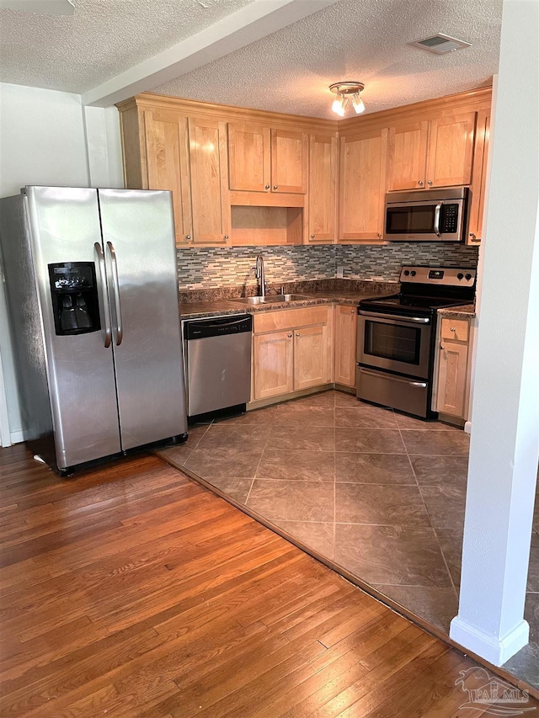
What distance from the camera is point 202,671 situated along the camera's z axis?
190 centimetres

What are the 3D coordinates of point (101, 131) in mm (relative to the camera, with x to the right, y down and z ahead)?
(-1210, -1637, 3947)

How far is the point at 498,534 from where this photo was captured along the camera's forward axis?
1800mm

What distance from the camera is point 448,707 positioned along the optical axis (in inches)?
68.0

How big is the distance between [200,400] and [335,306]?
156cm

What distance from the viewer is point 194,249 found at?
455 centimetres

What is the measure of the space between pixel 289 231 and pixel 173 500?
285cm

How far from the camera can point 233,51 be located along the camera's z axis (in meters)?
2.84

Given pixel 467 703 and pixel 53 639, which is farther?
pixel 53 639

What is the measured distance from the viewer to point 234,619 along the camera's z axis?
2152 mm

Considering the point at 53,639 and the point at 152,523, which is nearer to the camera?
the point at 53,639

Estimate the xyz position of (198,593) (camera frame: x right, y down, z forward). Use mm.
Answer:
(-300, 989, 2314)

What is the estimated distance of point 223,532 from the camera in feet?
9.09

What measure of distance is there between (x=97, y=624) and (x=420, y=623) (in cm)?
125

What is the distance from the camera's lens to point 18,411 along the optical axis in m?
3.94

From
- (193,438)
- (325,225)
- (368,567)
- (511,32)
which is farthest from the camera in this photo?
(325,225)

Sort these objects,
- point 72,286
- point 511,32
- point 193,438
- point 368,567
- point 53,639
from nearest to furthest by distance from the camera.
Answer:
point 511,32
point 53,639
point 368,567
point 72,286
point 193,438

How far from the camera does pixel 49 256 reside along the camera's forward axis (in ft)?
10.2

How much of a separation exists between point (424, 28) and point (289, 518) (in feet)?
8.29

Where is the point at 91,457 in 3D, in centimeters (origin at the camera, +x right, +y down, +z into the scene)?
(-112, 62, 346)

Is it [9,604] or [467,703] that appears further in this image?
[9,604]

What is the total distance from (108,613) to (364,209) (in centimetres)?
378

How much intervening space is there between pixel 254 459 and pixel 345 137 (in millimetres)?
2980
